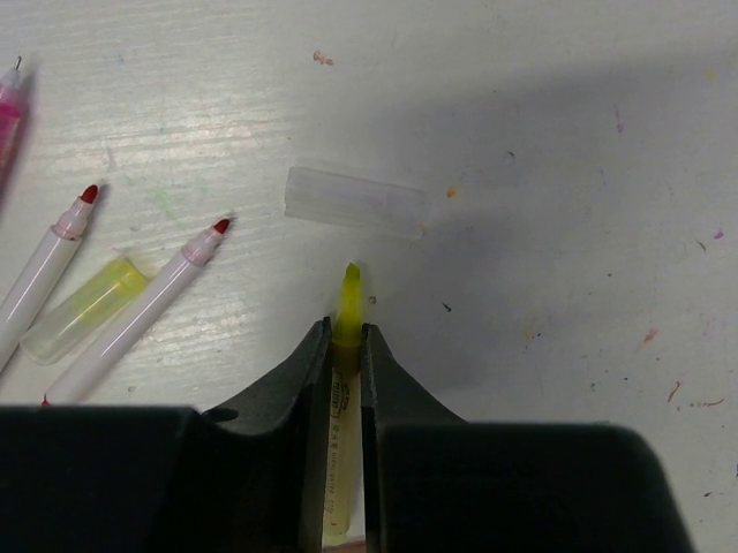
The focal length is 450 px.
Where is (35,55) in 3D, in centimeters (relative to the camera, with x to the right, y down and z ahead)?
(-9.3, -6.3, 12.5)

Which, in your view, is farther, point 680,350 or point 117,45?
point 680,350

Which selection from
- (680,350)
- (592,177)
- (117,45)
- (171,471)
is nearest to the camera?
(171,471)

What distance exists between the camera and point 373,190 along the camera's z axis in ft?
0.467

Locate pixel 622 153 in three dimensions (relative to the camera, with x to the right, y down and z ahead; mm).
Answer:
(83, -41, 146)

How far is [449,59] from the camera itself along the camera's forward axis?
134 millimetres

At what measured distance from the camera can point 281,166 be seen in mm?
138

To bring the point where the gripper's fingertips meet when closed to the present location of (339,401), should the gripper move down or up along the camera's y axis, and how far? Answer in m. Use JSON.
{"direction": "down", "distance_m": 0.023}

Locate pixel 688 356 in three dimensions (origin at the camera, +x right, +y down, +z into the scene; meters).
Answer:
(0.121, 0.029, 0.168)

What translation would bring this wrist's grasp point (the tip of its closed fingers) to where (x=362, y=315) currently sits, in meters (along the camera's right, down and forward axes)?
(0.004, -0.006, 0.003)

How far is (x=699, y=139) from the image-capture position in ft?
0.480

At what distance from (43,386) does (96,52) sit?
0.109 m

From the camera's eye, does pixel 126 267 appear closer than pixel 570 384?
Yes

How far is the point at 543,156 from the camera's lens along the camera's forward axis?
0.144 meters

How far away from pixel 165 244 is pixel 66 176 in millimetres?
34

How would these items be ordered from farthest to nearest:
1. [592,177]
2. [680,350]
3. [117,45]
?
[680,350]
[592,177]
[117,45]

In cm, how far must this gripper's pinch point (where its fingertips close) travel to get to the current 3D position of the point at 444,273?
3.7

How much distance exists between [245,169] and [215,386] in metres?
0.074

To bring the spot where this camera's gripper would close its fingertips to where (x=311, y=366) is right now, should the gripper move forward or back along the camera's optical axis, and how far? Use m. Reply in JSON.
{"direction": "back", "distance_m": 0.047}

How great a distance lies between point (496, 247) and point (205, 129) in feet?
0.324

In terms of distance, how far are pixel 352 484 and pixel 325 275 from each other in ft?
0.257

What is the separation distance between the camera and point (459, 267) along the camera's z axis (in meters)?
0.151

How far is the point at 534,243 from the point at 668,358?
0.072 meters

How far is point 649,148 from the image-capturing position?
0.146m

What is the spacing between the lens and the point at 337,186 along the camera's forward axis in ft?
0.463

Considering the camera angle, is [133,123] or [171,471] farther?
[133,123]

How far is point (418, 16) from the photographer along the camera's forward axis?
0.427ft
